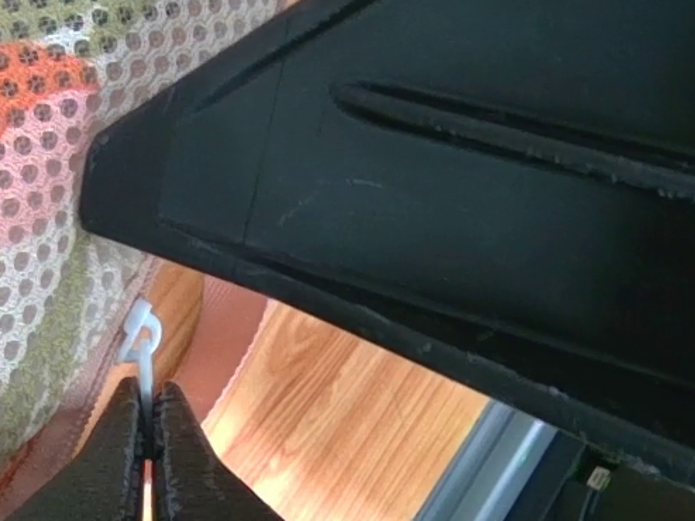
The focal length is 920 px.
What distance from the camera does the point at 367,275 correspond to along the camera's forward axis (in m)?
0.11

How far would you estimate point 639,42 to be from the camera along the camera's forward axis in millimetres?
92

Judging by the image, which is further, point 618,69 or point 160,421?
point 160,421

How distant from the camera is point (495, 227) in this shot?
9.9 cm

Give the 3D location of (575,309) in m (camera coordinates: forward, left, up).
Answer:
(0.098, -0.022, -0.005)

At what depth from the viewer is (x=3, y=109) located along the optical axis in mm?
115

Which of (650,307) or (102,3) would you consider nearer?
(650,307)

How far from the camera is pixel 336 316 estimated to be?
0.344 ft

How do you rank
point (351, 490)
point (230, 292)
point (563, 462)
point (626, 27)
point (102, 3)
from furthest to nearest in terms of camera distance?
point (563, 462) > point (351, 490) > point (230, 292) > point (102, 3) > point (626, 27)

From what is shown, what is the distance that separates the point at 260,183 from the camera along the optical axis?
107 mm

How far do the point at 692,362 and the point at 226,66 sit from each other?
2.25 inches

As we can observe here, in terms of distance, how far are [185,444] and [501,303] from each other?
42mm

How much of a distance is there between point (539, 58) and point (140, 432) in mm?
66

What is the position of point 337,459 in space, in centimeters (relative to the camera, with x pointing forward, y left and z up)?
(24.4, 0.4, -5.3)

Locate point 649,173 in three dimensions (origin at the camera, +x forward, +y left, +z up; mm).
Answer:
(91, -27, 8)

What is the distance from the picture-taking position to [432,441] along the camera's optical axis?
0.886 feet

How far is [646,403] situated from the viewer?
0.09 meters

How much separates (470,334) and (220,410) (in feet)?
0.41

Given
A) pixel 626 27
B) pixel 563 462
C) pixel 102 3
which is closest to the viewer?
pixel 626 27

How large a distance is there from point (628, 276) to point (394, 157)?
26mm

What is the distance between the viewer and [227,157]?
0.352 feet

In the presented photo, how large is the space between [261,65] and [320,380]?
5.57 inches
